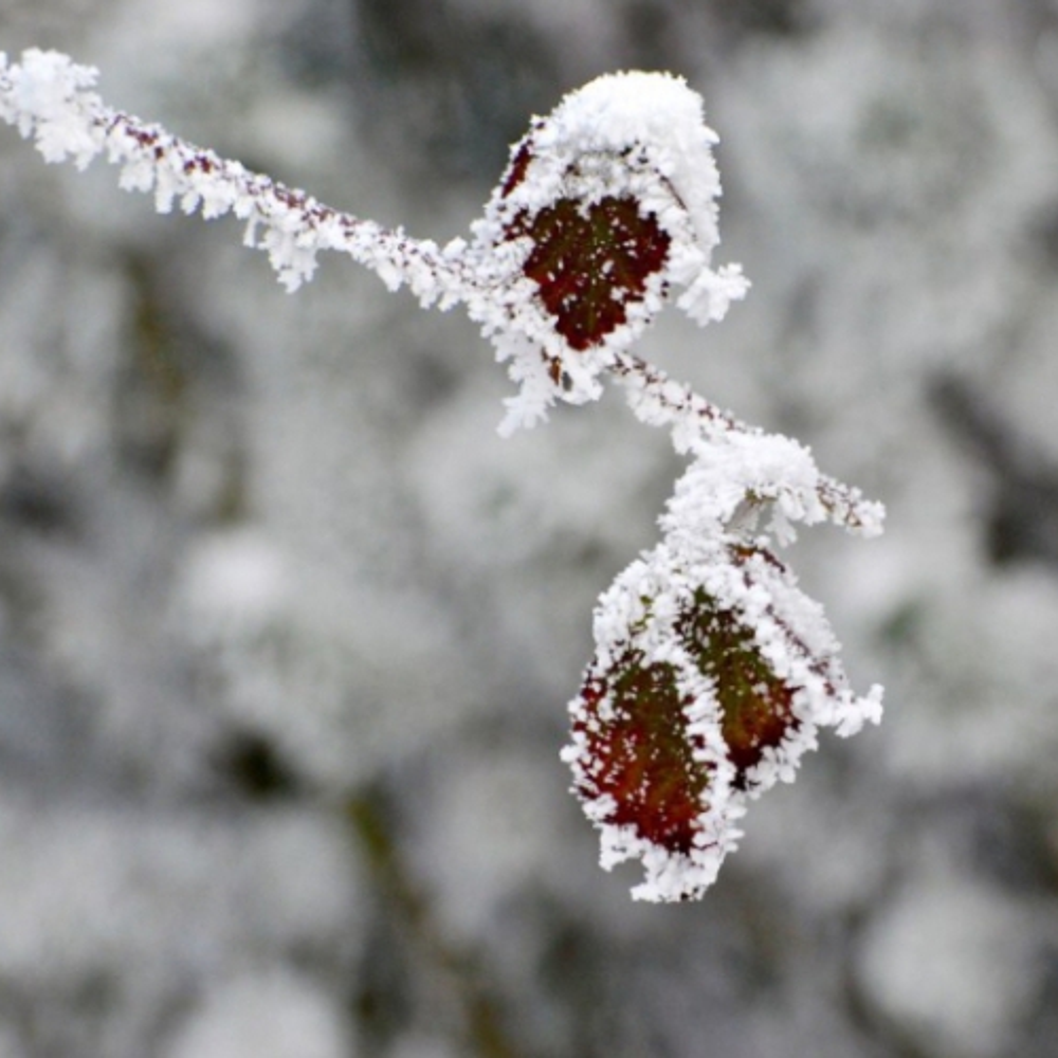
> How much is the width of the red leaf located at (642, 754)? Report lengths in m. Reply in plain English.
For the red leaf located at (642, 754), the width is 0.014 metres.
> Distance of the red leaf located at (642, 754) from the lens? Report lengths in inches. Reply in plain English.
The range from the camera to the red leaf located at (642, 754) is 9.9 inches.
